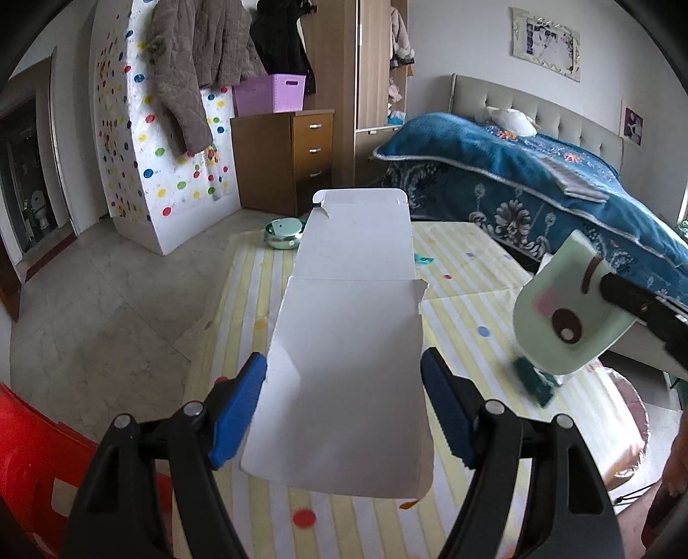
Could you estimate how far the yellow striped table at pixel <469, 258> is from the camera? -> 363mm
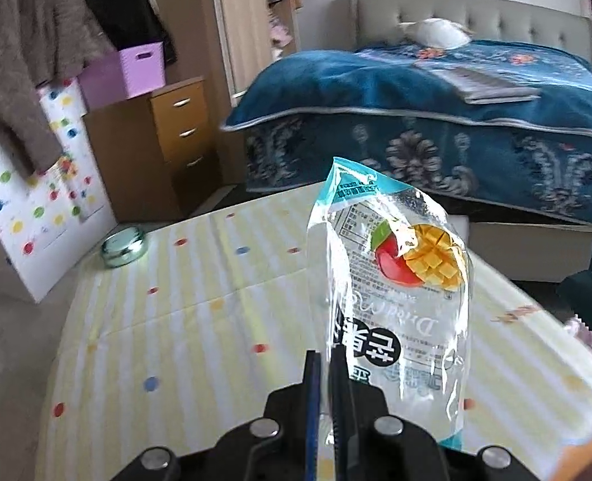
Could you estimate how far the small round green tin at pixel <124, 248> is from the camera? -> 403mm
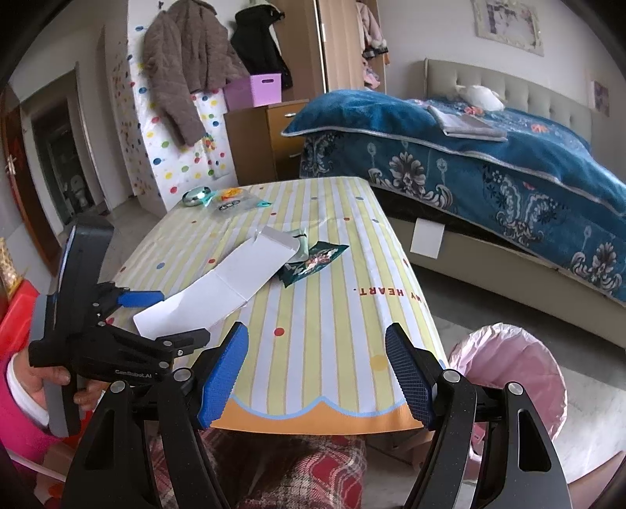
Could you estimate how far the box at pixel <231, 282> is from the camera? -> 267mm
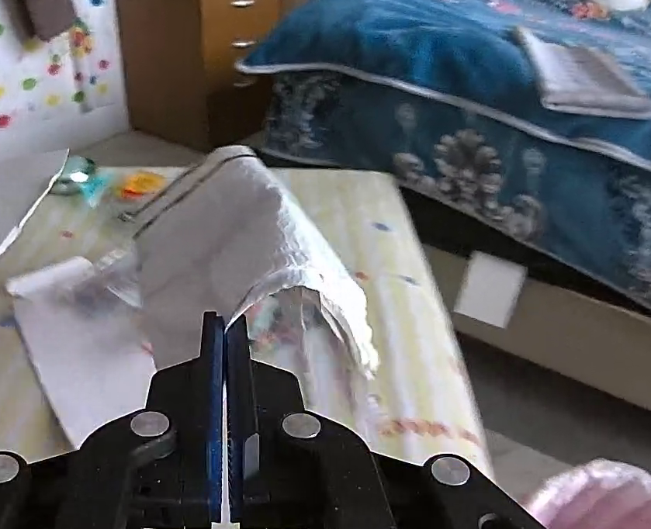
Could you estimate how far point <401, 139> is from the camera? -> 635mm
